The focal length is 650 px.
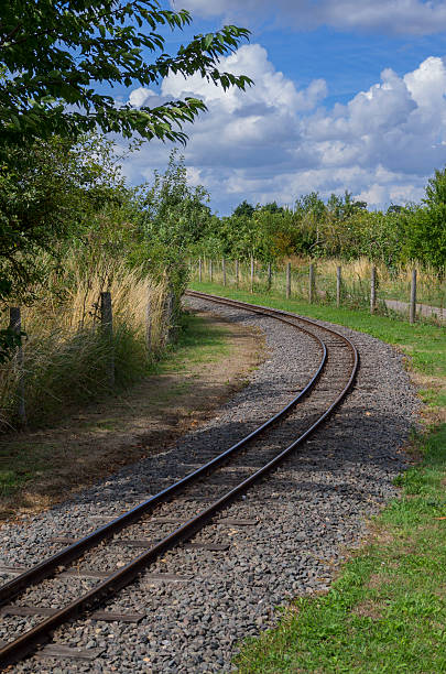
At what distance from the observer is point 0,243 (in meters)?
8.41

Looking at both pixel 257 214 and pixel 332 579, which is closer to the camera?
pixel 332 579

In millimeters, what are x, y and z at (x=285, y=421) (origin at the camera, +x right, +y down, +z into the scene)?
(1004, 1348, 10406)

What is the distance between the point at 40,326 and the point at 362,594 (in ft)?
24.5

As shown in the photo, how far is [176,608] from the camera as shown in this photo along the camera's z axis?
15.5ft

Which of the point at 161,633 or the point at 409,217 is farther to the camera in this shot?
the point at 409,217

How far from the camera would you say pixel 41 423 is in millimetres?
10102

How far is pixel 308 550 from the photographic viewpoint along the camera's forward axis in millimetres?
5734

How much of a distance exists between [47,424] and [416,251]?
2666 cm

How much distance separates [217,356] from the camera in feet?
56.8

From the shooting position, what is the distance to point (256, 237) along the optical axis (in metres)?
45.5

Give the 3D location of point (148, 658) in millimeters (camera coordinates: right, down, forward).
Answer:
(-480, 2057, 4168)

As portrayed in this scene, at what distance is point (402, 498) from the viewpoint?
275 inches

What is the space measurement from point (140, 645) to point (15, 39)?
576cm

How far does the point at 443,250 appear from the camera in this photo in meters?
31.3

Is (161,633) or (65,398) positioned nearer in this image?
(161,633)

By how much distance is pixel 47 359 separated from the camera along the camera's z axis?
33.9ft

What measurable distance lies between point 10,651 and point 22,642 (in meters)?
0.10

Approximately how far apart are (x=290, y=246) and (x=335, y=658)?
148 ft

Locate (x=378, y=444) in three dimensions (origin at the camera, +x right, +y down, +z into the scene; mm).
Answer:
(2160, 1494, 9047)

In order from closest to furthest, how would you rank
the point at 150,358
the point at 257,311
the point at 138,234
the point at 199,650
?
the point at 199,650
the point at 150,358
the point at 138,234
the point at 257,311

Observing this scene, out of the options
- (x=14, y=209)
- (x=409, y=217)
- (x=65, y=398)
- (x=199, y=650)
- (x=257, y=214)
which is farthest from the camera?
(x=257, y=214)

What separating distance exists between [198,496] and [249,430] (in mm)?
2903
